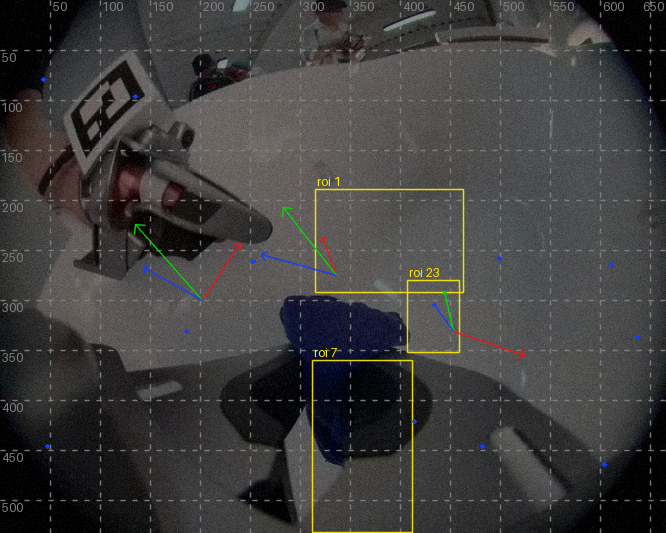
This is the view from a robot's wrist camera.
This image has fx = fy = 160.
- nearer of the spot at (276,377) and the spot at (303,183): The spot at (276,377)
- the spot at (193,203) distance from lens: 0.083 m
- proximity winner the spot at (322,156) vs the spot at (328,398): The spot at (328,398)
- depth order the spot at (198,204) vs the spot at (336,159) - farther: The spot at (336,159)
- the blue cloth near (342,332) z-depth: 0.076 m
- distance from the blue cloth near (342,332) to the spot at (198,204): 0.125 m
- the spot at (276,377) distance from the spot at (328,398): 0.036 m
